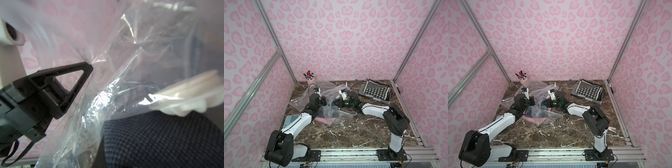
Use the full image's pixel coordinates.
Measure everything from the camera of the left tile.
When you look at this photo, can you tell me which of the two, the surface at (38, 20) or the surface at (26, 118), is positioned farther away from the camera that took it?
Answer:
The surface at (38, 20).
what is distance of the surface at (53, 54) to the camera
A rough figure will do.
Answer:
Approx. 19in.
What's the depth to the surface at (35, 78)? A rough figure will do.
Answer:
Approx. 4in.
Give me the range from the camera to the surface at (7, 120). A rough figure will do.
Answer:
Approx. 4in.
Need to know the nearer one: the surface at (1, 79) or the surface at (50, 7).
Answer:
The surface at (1, 79).
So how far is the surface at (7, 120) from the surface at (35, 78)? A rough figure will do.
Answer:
Approx. 2in.
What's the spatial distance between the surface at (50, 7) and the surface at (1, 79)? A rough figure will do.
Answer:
Approx. 19in.
